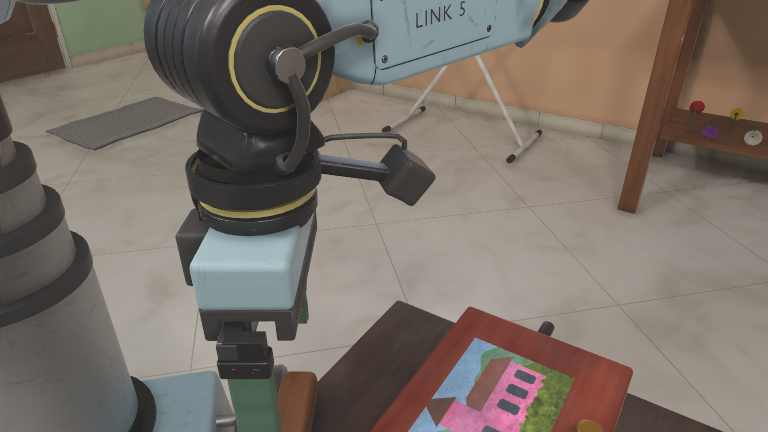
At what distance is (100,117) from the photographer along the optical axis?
2.737 metres

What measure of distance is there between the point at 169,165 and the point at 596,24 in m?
1.907

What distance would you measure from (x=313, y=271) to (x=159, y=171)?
98.9 cm

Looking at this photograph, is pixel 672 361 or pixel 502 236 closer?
pixel 672 361

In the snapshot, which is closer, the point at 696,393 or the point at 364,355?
the point at 364,355

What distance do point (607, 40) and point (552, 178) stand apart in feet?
2.260

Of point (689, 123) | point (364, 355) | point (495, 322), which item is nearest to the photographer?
point (495, 322)

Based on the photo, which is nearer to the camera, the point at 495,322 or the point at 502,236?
the point at 495,322

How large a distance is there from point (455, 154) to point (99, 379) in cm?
191.1

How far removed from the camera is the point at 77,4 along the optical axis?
3.489 m

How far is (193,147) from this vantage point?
241.9 cm

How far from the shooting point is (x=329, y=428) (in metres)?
0.419

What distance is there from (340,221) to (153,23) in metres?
1.618

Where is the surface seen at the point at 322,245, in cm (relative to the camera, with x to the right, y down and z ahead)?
(-19.7, 9.5, 172.9)

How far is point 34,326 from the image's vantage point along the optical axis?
520mm

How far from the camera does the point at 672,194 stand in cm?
202.7

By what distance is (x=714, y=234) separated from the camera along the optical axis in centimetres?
178.4

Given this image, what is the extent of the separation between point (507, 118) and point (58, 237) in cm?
205.5

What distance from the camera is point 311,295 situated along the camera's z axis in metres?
1.510

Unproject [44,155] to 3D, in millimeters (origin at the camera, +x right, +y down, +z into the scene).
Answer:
(-1476, -263, 2345)

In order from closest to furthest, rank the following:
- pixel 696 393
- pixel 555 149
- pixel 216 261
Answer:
1. pixel 216 261
2. pixel 696 393
3. pixel 555 149

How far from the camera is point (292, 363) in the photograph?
1.288 metres

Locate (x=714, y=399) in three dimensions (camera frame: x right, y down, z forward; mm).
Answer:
(732, 406, 1193)
